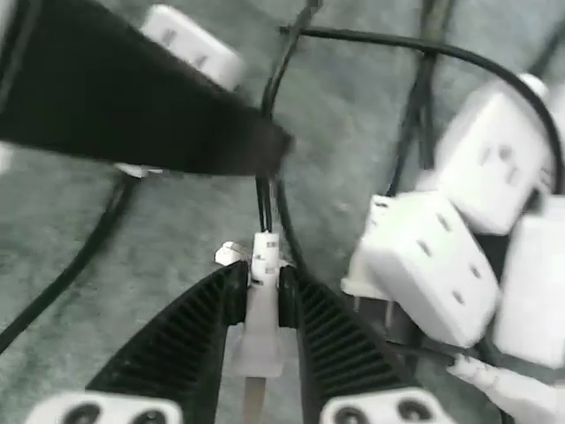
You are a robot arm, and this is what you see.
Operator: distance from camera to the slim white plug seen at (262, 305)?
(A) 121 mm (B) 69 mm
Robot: A
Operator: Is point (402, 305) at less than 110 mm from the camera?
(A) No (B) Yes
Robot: A
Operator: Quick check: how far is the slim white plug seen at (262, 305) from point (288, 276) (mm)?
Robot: 12 mm
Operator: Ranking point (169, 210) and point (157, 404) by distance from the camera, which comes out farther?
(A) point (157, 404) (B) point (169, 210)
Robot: B
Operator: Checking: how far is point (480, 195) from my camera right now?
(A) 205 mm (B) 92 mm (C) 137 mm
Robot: C
